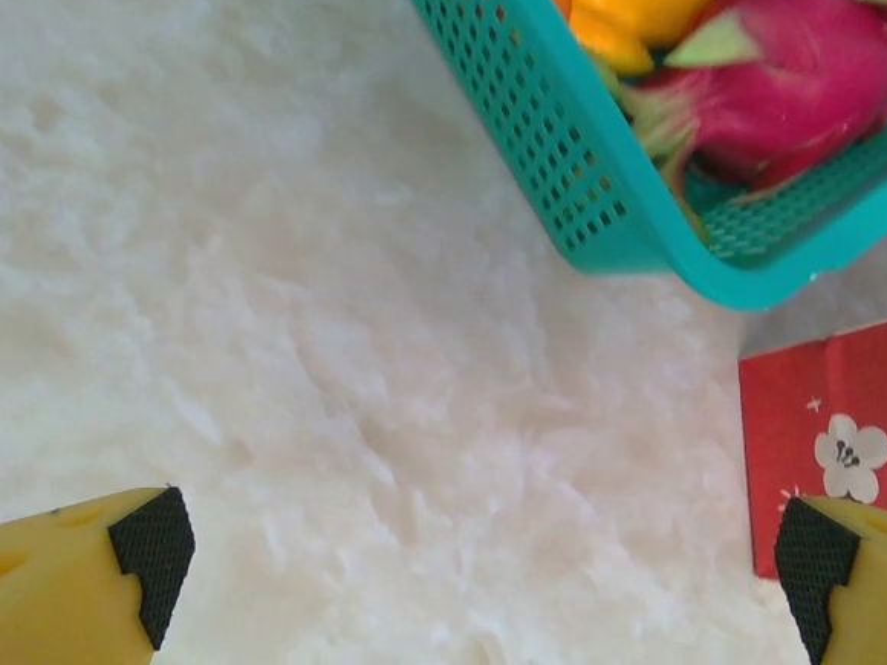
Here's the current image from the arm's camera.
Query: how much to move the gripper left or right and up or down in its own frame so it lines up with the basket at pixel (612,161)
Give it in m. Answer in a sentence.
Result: In the gripper frame, pointing the fingers straight at the basket at pixel (612,161) calls for a shift of 0.04 m to the right and 0.03 m up.
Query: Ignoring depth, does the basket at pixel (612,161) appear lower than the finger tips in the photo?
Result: No.
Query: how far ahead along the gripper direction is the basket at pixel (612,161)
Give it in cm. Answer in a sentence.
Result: Along the gripper's pointing direction, the basket at pixel (612,161) lies ahead of the fingertips by 12 cm.
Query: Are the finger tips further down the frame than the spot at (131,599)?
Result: No.
